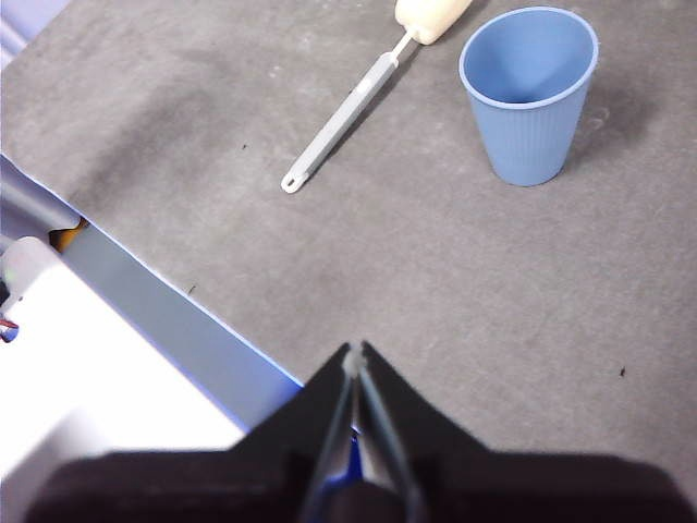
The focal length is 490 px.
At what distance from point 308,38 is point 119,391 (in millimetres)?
407

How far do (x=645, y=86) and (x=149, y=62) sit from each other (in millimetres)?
550

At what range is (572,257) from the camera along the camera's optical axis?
13.97 inches

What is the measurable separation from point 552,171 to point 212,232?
0.999ft

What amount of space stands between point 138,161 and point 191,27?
203mm

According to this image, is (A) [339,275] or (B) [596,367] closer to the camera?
(B) [596,367]

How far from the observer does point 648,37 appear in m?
0.412

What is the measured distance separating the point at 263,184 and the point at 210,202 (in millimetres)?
57

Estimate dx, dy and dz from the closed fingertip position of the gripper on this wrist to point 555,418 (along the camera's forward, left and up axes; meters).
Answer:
(0.182, -0.127, -0.076)

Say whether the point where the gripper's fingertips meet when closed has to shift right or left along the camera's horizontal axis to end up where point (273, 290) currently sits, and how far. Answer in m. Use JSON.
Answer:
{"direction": "left", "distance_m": 0.071}

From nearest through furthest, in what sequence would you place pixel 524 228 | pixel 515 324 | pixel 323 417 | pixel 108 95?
pixel 323 417, pixel 515 324, pixel 524 228, pixel 108 95

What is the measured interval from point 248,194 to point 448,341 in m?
0.242

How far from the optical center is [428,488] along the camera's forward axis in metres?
0.065

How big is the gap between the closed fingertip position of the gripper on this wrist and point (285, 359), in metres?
0.268

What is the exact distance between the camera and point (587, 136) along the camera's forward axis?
39.1cm

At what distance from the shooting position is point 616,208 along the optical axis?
1.180 feet

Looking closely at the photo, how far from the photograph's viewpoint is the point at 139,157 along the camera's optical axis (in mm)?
548

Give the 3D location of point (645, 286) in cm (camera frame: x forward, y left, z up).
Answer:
(33.2, -19.4, -1.8)

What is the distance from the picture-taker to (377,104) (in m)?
0.474

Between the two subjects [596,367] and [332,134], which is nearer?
[596,367]

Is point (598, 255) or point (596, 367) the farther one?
point (598, 255)

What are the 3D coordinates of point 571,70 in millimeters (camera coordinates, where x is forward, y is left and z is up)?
(332, -144, 128)

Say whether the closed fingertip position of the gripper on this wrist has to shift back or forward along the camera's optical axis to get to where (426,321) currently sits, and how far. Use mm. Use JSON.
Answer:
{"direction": "forward", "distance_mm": 234}

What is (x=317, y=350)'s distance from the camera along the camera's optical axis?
385 mm

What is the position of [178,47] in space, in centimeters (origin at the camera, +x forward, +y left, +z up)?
(61.4, 22.3, 26.5)

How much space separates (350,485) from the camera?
0.110 metres

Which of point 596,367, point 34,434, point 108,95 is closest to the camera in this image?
point 596,367
